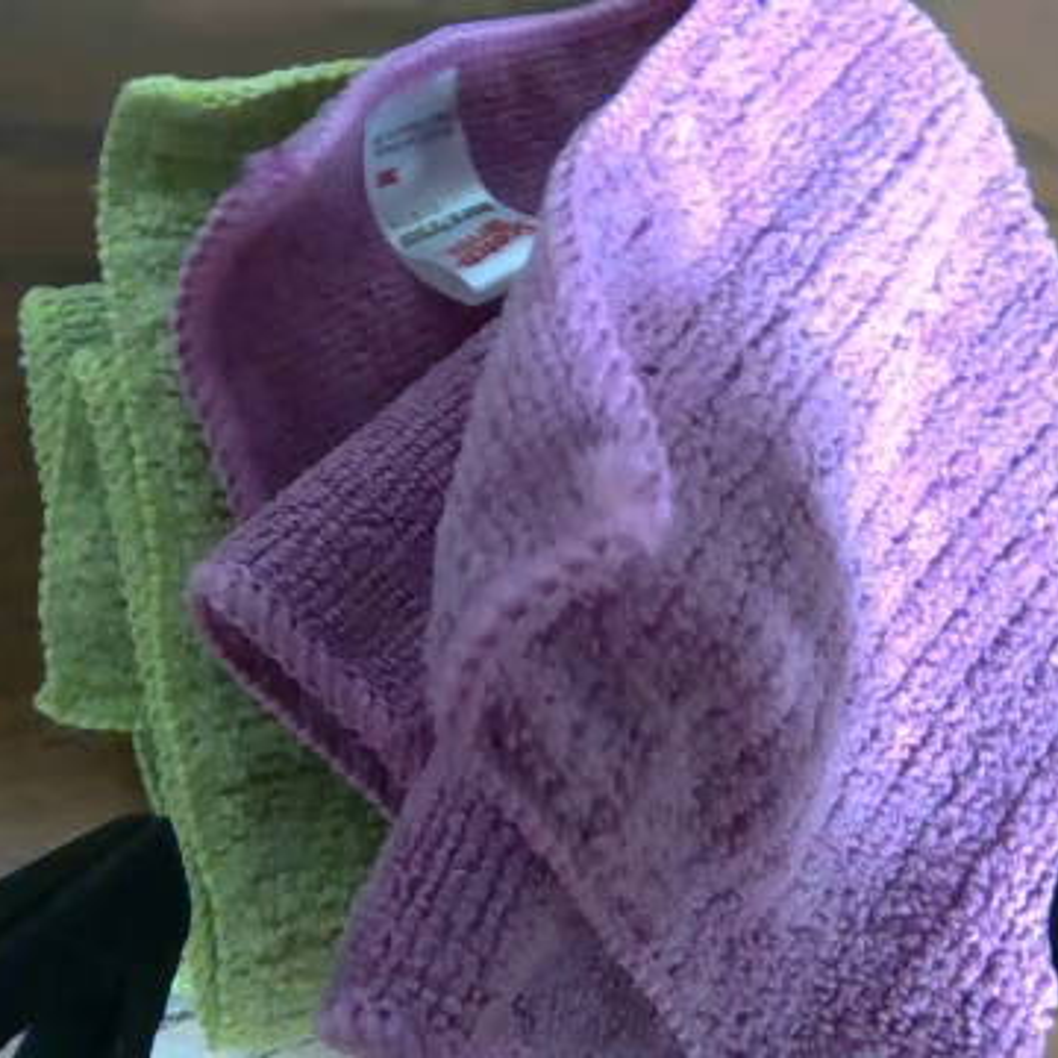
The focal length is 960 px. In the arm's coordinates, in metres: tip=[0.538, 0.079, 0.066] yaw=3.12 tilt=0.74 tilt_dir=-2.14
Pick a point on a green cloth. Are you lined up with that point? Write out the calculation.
Green cloth: at (280, 833)
Where the gripper would land if lowered straight down: (599, 868)
Gap right in the picture ≈ -0.026 m
Gap up in the picture ≈ -0.002 m
Picture right, in the arm's axes = (cos(yaw), sin(yaw)) = (cos(3.12), sin(3.12)) = (-1.000, 0.022)
Picture up, in the arm's axes = (-sin(yaw), cos(yaw)) = (-0.022, -1.000)
Move = gap right × picture right + gap up × picture up = -0.026 × (-1.000, 0.022) + (-0.002) × (-0.022, -1.000) = (0.026, 0.001) m
Target = tip + move = (0.538, 0.079) + (0.026, 0.001) = (0.564, 0.080) m
Length of the move = √(0.026² + 0.001²) = 0.026 m
Lined up (within 0.02 m)? 0.026 ≥ 0.02, so no
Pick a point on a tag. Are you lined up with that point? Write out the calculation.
Tag: at (456, 233)
Where the gripper would land if lowered straight down: (599, 868)
Gap right in the picture ≈ -0.007 m
Gap up in the picture ≈ 0.082 m
Picture right, in the arm's axes = (cos(yaw), sin(yaw)) = (cos(3.12), sin(3.12)) = (-1.000, 0.022)
Picture up, in the arm's axes = (-sin(yaw), cos(yaw)) = (-0.022, -1.000)
Move = gap right × picture right + gap up × picture up = -0.007 × (-1.000, 0.022) + 0.082 × (-0.022, -1.000) = (0.005, -0.082) m
Target = tip + move = (0.538, 0.079) + (0.005, -0.082) = (0.543, -0.003) m
Length of the move = √(0.005² + (-0.082)²) = 0.082 m
Lined up (within 0.02 m)? 0.082 ≥ 0.02, so no
